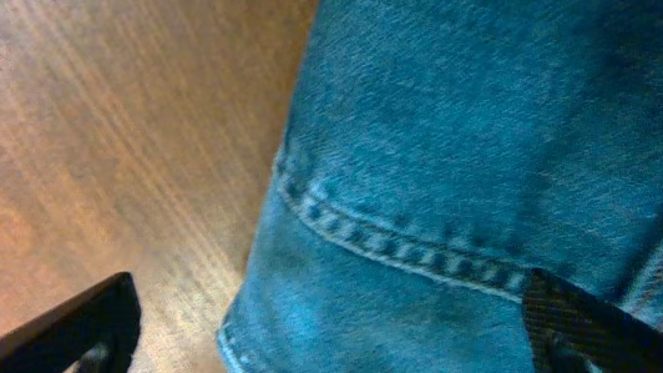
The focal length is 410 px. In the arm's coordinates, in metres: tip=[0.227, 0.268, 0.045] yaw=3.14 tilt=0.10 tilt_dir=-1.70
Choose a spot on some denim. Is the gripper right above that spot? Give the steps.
Denim: at (505, 146)
Spot straight below the gripper: (330, 263)
Offset right in the picture ≈ 0.040 m
Offset up in the picture ≈ 0.034 m
Picture right, in the arm's axes = (cos(yaw), sin(yaw)) = (cos(3.14), sin(3.14)) = (-1.000, 0.002)
Picture up, in the arm's axes = (-sin(yaw), cos(yaw)) = (-0.002, -1.000)
Move = offset right · picture right + offset up · picture up = 0.040 · (-1.000, 0.002) + 0.034 · (-0.002, -1.000) = (-0.040, -0.034) m
Target = tip + move = (0.227, 0.268) + (-0.040, -0.034) = (0.187, 0.234) m
Length of the move = √((-0.040)² + (-0.034)²) = 0.052 m
Lined up (within 0.02 m)? 0.052 ≥ 0.02, so no
